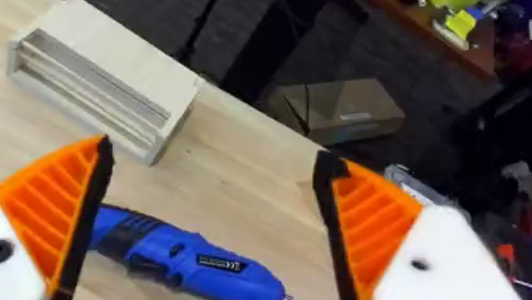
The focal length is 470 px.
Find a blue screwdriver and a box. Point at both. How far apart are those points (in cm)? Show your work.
Blue screwdriver: pixel (188, 259), depth ~ 41.3 cm
Box: pixel (104, 92), depth ~ 49.5 cm
Gap in the image plane ~ 17.9 cm
Depth gap = 49.5 - 41.3 = 8.2 cm
Total distance = sqrt(gap in the image plane**2 + depth gap**2) = sqrt(17.9**2 + 8.2**2) = 19.7 cm
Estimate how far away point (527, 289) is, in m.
0.540
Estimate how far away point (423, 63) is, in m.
2.809
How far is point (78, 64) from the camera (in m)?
0.488
